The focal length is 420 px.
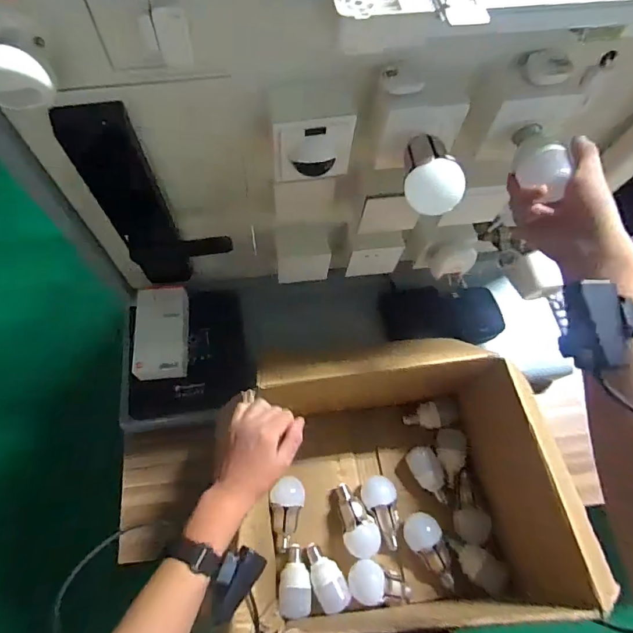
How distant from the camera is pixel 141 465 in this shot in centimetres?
80.1

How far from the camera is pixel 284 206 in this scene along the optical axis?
0.618 m

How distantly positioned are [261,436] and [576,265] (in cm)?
38.8

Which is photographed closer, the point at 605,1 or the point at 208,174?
the point at 605,1

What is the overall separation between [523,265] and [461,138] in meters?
0.290

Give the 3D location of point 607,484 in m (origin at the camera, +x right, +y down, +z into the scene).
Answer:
(0.232, 0.134, 0.367)

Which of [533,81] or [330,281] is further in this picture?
[330,281]

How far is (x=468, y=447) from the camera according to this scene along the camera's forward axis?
0.767 meters

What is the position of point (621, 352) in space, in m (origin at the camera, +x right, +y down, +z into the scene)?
(0.232, 0.027, 0.345)

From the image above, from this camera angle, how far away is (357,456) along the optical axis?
0.801 meters

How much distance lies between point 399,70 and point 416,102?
38 mm

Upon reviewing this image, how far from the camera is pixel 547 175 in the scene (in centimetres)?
44.6

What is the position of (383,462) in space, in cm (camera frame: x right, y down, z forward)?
(11.8, 26.4, 79.8)

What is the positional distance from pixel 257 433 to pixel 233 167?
13.80 inches

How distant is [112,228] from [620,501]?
2.070 feet

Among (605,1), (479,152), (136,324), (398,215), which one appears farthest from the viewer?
(136,324)

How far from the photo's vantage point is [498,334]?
2.838ft

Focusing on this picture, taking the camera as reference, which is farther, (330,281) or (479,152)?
(330,281)

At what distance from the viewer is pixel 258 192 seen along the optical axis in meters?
0.590

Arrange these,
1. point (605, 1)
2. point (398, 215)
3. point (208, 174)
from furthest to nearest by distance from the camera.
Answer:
point (398, 215) → point (208, 174) → point (605, 1)

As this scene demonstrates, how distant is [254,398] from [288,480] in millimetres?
214

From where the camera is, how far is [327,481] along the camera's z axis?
0.785 m

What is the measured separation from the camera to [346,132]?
43.6 cm
